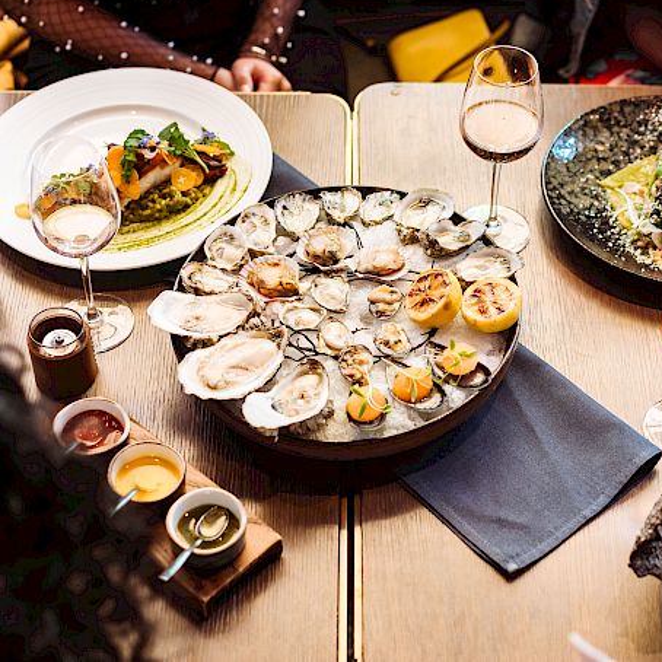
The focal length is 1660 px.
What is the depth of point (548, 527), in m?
1.486
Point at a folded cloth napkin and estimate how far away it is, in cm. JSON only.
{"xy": [530, 465], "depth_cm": 153.3}
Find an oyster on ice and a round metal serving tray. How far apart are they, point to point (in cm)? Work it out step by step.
Oyster on ice: pixel (234, 365), depth ≈ 153.1 cm
Round metal serving tray: pixel (359, 444), depth ≈ 147.1 cm
Offset across the image ≈ 13.4 cm
Depth offset = 153.1 - 147.1 = 6.0 cm
Distance = √(offset across the image² + depth offset²) = √(13.4² + 6.0²) = 14.7 cm
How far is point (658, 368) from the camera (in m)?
1.626
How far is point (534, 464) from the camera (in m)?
1.534
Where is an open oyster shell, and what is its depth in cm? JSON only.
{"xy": [199, 314], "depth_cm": 157.7}
